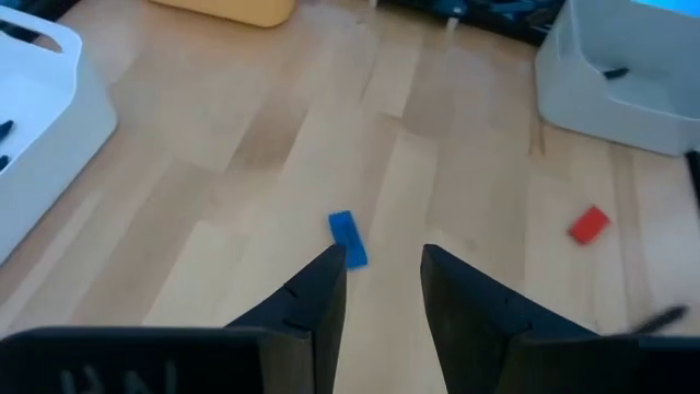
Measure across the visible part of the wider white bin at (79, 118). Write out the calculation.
Actual span ~ 8.2 cm
Opposite edges: (11, 134), (109, 134)
Span in pixels = 109 - 11 = 98 px
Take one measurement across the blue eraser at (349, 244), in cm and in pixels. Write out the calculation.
Actual span ~ 5.0 cm
Opposite edges: (337, 212), (358, 267)
Span in pixels = sqrt((358 - 337)**2 + (267 - 212)**2) = 59 px
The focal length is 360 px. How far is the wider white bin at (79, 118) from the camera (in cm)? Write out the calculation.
Depth = focal length * actual span / span in pixels = 360 * 8.2 / 98 = 30.1 cm
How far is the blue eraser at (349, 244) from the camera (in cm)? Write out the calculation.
Depth = focal length * actual span / span in pixels = 360 * 5.0 / 59 = 30.5 cm
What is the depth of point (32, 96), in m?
0.323
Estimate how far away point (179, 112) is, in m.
0.342
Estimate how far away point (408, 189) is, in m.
0.335
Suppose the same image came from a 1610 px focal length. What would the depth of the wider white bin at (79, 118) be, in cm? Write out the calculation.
Depth = focal length * actual span / span in pixels = 1610 * 8.2 / 98 = 134.7 cm
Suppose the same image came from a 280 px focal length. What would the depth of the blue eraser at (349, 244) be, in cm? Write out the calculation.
Depth = focal length * actual span / span in pixels = 280 * 5.0 / 59 = 23.7 cm
